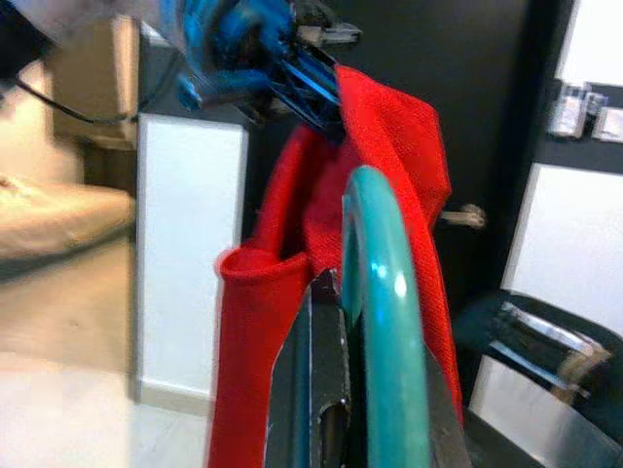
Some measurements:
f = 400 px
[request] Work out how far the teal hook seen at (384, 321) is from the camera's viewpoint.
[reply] About 5.9cm
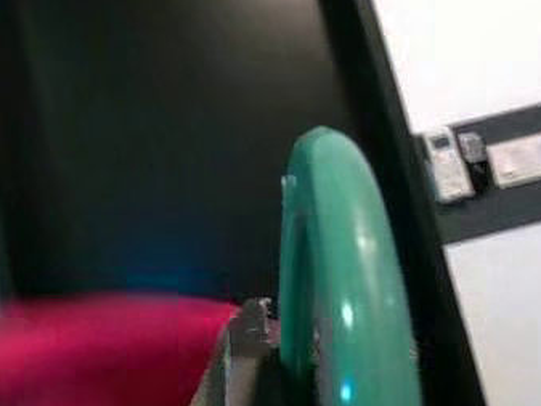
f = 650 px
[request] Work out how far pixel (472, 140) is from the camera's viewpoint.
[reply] About 123.2cm
